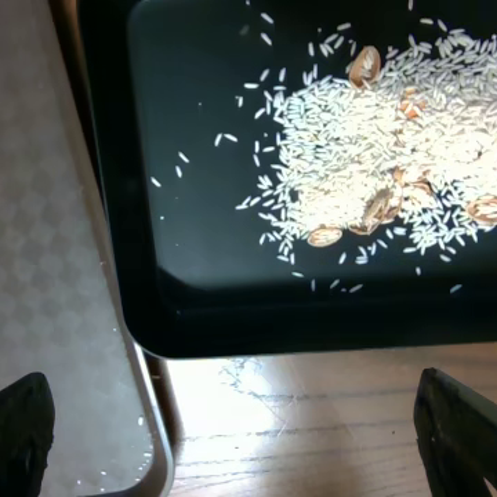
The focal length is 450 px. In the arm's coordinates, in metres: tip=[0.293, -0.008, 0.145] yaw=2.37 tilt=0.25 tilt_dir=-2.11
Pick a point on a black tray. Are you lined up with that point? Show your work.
Black tray: at (216, 298)
Where the gripper would land: (242, 258)
Error right in the picture ≈ -0.014 m
Error up in the picture ≈ -0.024 m
Picture right, in the arm's axes = (cos(yaw), sin(yaw)) = (cos(2.37), sin(2.37)) = (-0.717, 0.697)
Picture up, in the arm's axes = (-sin(yaw), cos(yaw)) = (-0.697, -0.717)
Move = error right * picture right + error up * picture up = -0.014 * (-0.717, 0.697) + (-0.024) * (-0.697, -0.717) = (0.027, 0.007) m
Goal = tip + move = (0.293, -0.008) + (0.027, 0.007) = (0.320, -0.001) m
Length of the move = sqrt(0.027^2 + 0.007^2) = 0.028 m
Lined up (within 0.02 m)? 0.028 >= 0.02, so no
